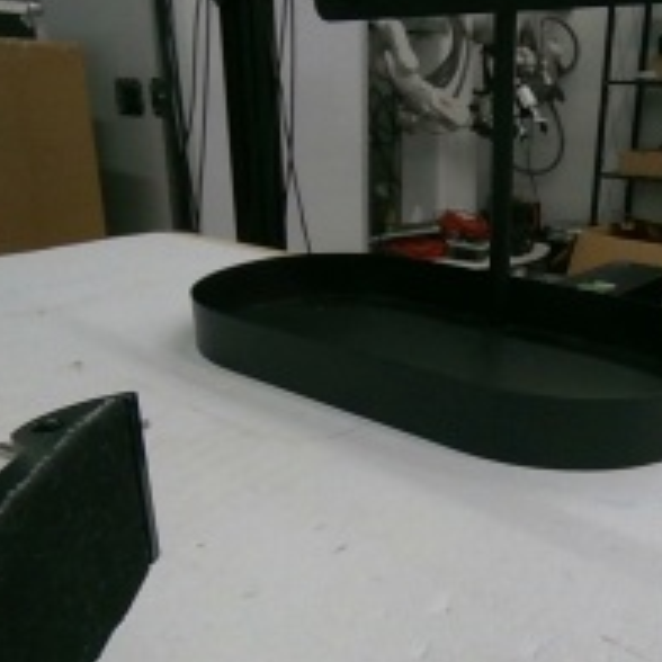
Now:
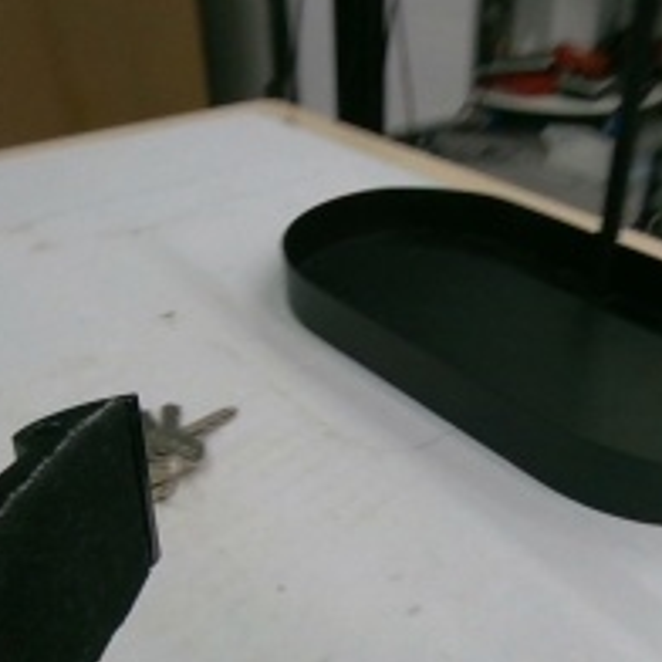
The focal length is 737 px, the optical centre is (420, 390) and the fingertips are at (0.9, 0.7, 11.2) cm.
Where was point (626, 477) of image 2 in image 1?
[543, 424]
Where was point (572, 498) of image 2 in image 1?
[492, 458]
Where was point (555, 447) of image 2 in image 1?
[470, 409]
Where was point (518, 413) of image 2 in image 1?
[431, 385]
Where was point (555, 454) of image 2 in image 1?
[473, 418]
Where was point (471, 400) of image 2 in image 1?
[385, 385]
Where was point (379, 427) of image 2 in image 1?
[296, 425]
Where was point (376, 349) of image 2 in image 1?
[290, 362]
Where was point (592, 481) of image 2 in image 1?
[510, 436]
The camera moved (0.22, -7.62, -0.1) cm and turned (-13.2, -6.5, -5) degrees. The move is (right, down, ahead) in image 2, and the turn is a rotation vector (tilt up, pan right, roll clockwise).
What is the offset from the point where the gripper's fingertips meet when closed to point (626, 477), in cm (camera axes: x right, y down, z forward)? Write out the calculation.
Same point in image 1: (543, 424)
Lens distortion: small
Without the rotation = (543, 424) rotated by (13.2, 6.5, 5) degrees = (638, 266)
Shift in y = 266 − 477 = -211 px
Pixels from centre = 266 − 390 = -124 px
Depth = (focal length × move down − pixels from centre × move ahead) / shift = (737 × (-7.62) − (-124) × (-0.1)) / (-211) = (-5615.94 − 12.4) / (-211) = -5628.34 / (-211) = 26.7 cm
Right of the camera = (x − centre x) × depth / focal length = (626 − 420) × 26.7 / 737 = 7.5 cm
Down from the camera = (y − centre y) × depth / focal length = (477 − 390) × 26.7 / 737 = 3.2 cm
Offset = (right, down, depth) − fingertips = (7.5, 3.2, 26.7) − (0.9, 0.7, 11.2) = (6.6, 2.5, 15.5) cm
If I closed now, would that point be between the fingertips? no
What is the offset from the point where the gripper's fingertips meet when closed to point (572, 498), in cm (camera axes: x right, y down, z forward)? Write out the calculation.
Same point in image 1: (492, 458)
Lens distortion: small
Without the rotation = (492, 458) rotated by (13.2, 6.5, 5) degrees = (580, 297)
Shift in y = 297 − 498 = -201 px
Pixels from centre = 297 − 390 = -93 px
Depth = (focal length × move down − pixels from centre × move ahead) / shift = (737 × (-7.62) − (-93) × (-0.1)) / (-201) = (-5615.94 − 9.3) / (-201) = -5625.24 / (-201) = 28.0 cm
Right of the camera = (x − centre x) × depth / focal length = (572 − 420) × 28.0 / 737 = 5.8 cm
Down from the camera = (y − centre y) × depth / focal length = (498 − 390) × 28.0 / 737 = 4.1 cm
Offset = (right, down, depth) − fingertips = (5.8, 4.1, 28.0) − (0.9, 0.7, 11.2) = (4.9, 3.4, 16.8) cm
If I closed now, would that point be between the fingertips? no
